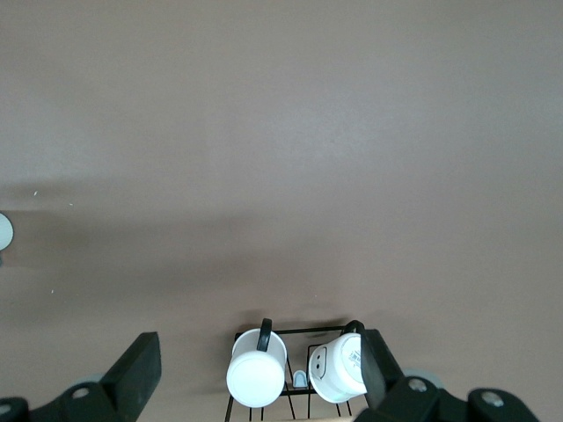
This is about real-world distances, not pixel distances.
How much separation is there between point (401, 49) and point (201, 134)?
375mm

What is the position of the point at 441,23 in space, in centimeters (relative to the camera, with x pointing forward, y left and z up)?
(57.4, -26.8, 32.2)

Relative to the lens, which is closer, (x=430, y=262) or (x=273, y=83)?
(x=273, y=83)

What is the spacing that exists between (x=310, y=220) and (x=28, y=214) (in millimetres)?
513

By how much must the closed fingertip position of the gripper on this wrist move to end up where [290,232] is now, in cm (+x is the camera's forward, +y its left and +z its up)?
(45.8, -2.4, 2.3)

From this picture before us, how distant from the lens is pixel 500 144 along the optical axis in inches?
23.75

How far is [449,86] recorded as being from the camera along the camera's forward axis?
1.932 ft

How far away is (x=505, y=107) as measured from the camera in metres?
0.59

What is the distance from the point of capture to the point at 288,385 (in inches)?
25.64

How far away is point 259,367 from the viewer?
1.644ft

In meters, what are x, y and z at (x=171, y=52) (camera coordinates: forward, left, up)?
(0.577, 0.192, 0.273)

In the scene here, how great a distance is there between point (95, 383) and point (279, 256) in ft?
1.72

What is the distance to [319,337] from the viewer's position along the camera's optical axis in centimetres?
65.0

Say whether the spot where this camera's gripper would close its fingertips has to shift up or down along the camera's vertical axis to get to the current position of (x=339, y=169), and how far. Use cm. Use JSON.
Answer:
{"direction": "up", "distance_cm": 13.7}

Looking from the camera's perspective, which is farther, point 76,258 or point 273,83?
point 76,258

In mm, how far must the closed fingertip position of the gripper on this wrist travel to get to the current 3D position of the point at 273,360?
381

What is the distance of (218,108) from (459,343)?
0.63 meters

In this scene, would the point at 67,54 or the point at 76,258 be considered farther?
the point at 76,258

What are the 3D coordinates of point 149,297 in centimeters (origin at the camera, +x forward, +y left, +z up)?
(63.6, 25.1, -16.0)

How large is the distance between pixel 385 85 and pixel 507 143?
0.799ft

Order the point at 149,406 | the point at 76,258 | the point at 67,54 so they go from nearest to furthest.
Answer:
the point at 67,54, the point at 76,258, the point at 149,406

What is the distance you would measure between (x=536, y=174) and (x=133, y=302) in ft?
2.56

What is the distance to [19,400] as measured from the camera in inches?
3.96

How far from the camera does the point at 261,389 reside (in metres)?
0.50

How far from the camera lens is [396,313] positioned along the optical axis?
2.116ft

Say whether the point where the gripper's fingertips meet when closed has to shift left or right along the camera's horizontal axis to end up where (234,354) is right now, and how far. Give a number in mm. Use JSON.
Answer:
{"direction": "left", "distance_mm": 68}

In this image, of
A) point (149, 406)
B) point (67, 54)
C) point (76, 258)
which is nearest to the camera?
point (67, 54)
